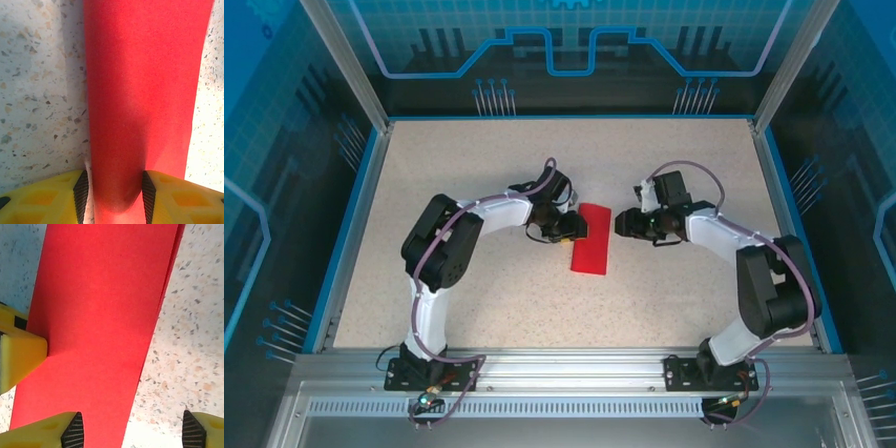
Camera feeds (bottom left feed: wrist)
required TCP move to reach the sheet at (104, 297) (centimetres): left by 2, up by 2, forward by 8
